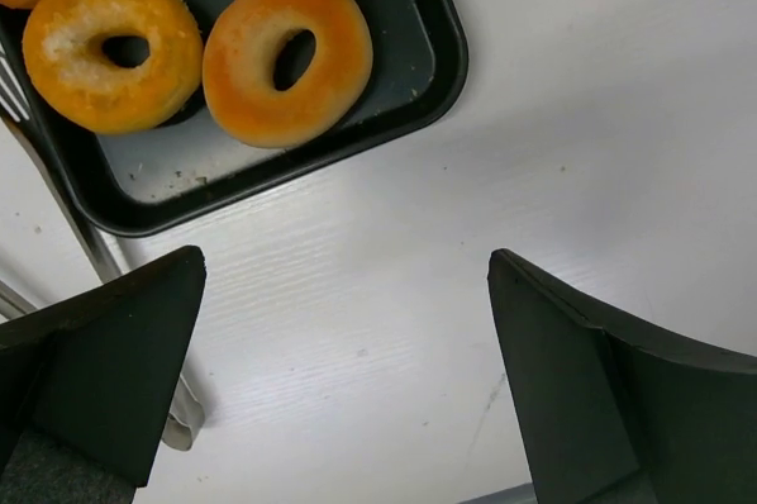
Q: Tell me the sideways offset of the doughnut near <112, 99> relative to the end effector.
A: Left 12.8 cm.
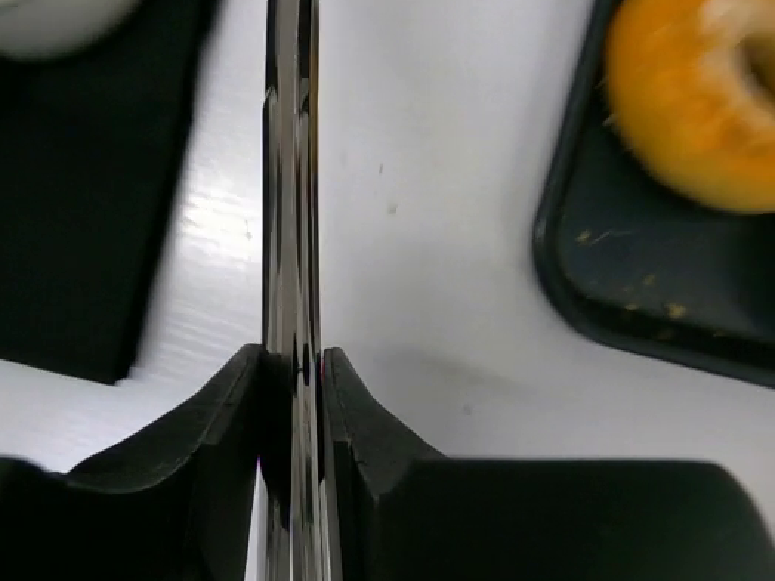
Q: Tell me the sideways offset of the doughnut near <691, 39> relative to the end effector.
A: Right 12.5 cm.
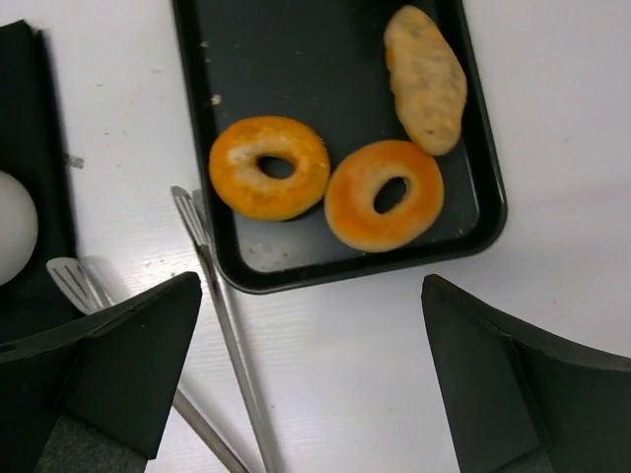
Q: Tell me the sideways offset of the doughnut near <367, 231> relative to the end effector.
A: Right 3.8 cm.
